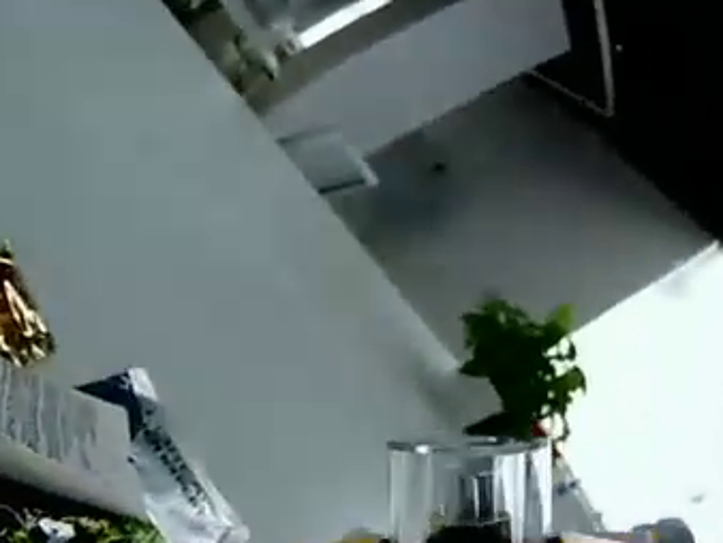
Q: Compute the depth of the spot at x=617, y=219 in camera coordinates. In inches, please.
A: It's about 98.6 in away.
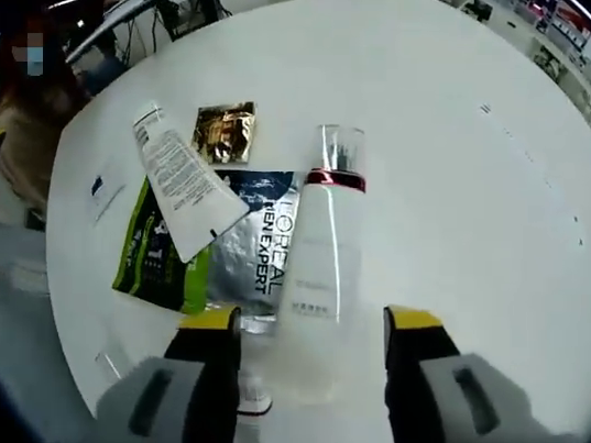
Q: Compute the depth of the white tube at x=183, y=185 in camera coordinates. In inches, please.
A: It's about 6.4 in away.
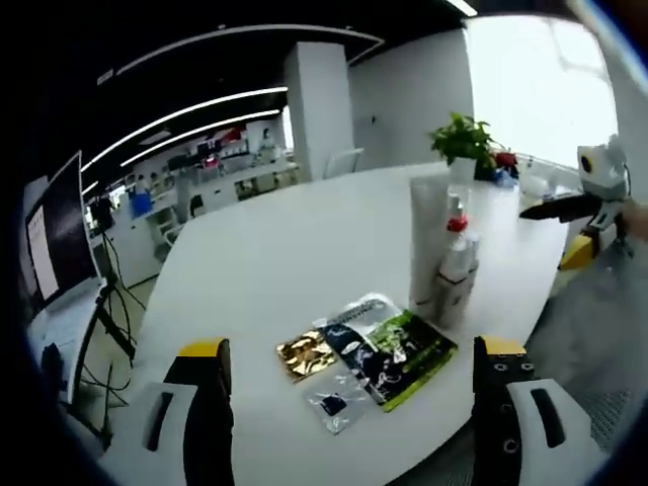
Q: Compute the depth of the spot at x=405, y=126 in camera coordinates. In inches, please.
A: It's about 97.8 in away.
